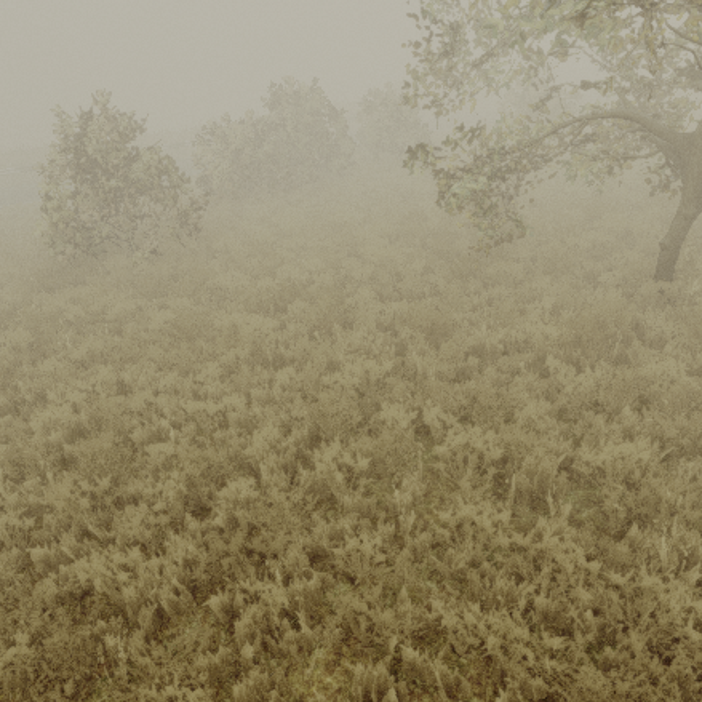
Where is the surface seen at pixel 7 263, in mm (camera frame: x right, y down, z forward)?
(-8460, -2155, 12538)

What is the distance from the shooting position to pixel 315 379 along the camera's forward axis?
6.80 meters

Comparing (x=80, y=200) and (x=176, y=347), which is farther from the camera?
(x=80, y=200)

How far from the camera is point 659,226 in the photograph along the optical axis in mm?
10942

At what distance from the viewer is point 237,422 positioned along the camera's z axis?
6.34 meters

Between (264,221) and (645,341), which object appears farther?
(264,221)

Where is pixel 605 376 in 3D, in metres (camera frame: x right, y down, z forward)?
(2.98, 0.31, 6.03)

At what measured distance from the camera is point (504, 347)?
750 cm

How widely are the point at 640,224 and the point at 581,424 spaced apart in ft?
21.4

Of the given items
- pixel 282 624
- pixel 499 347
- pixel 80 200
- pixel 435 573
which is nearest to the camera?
pixel 282 624

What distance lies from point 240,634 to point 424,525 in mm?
1923

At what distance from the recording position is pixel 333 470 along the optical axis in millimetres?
5070

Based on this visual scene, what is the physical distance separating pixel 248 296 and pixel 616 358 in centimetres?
600

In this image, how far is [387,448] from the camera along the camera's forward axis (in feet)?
17.5

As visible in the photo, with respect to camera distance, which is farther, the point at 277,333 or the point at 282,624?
the point at 277,333

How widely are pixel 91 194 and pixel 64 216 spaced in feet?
2.70

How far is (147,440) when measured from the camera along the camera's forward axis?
20.4 feet

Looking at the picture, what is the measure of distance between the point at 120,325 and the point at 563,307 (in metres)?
7.69

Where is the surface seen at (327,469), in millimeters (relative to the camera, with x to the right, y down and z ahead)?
(-232, 1152, 4923)

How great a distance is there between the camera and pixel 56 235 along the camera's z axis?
11.7m

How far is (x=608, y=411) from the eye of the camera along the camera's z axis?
232 inches

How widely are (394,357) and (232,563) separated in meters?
4.09

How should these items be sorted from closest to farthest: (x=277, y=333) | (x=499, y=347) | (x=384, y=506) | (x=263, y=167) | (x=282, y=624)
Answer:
(x=282, y=624), (x=384, y=506), (x=499, y=347), (x=277, y=333), (x=263, y=167)
